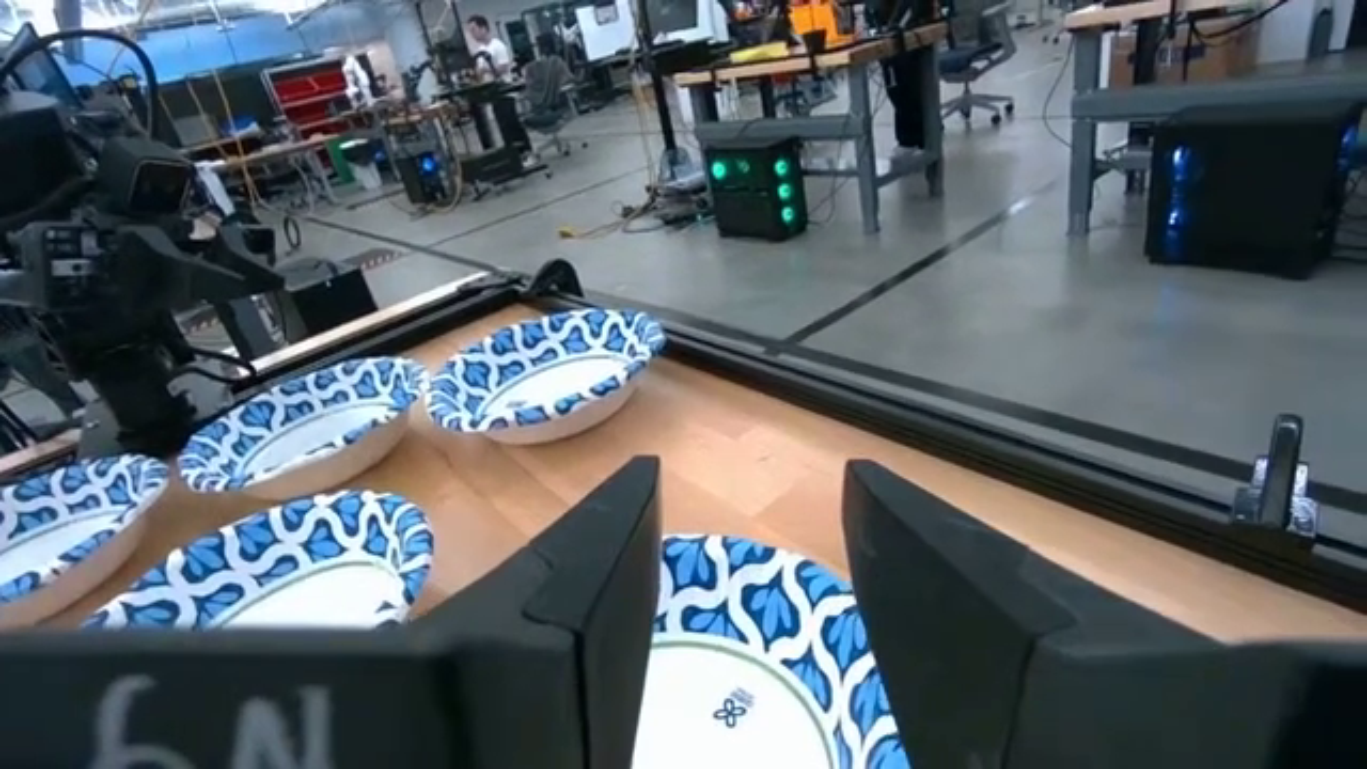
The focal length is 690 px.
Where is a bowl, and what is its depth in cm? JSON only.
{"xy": [539, 383], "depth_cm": 56.6}
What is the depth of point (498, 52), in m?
5.079
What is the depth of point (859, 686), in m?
0.246
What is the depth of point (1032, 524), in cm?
30.7
